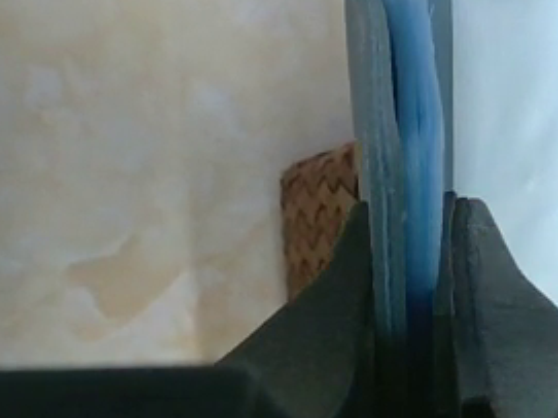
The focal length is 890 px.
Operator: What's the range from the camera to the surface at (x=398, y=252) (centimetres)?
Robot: about 11.4 centimetres
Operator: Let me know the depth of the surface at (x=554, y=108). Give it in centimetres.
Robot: about 17.2 centimetres
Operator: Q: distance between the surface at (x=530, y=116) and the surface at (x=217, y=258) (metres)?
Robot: about 0.215 metres
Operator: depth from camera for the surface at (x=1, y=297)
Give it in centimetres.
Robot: about 34.7 centimetres
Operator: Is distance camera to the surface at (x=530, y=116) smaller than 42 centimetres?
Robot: yes
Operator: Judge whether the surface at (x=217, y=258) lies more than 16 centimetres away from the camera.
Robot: yes
